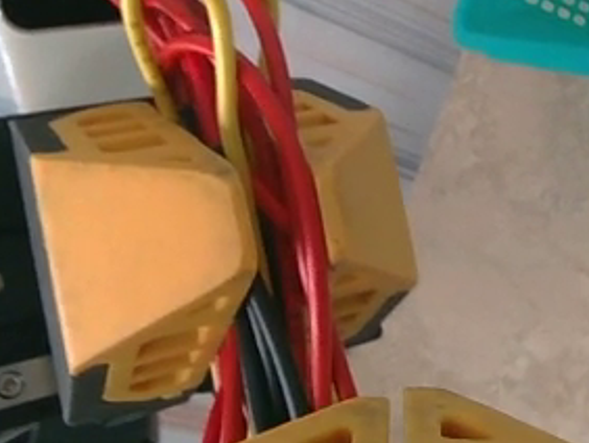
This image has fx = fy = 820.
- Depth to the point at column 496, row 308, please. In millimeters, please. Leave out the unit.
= 609
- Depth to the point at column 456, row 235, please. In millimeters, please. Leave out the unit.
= 682
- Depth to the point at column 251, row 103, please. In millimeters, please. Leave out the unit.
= 126
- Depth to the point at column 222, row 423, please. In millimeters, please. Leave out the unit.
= 137
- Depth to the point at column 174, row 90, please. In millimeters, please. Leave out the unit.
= 144
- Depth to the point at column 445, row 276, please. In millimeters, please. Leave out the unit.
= 680
